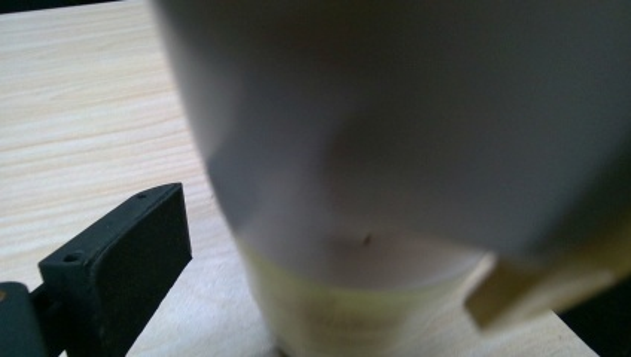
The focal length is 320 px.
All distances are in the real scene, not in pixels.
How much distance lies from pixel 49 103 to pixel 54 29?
0.14 m

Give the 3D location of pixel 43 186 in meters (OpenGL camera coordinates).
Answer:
(-0.154, -0.004, -0.182)

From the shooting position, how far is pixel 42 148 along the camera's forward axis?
0.20 metres

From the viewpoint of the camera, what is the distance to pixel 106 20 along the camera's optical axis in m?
0.33

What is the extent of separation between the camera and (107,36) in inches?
11.89

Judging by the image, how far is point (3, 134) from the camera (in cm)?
21.3

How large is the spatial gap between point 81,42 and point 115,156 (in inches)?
6.98

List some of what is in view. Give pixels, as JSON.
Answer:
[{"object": "cup", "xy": [415, 149]}]

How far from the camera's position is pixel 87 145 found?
0.20m

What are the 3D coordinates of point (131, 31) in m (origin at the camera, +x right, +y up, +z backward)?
(-0.177, 0.141, -0.309)

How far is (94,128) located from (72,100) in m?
0.04

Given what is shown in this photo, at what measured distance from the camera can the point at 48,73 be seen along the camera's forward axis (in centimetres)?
26.1

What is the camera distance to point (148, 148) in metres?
0.20

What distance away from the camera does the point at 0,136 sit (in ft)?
0.69
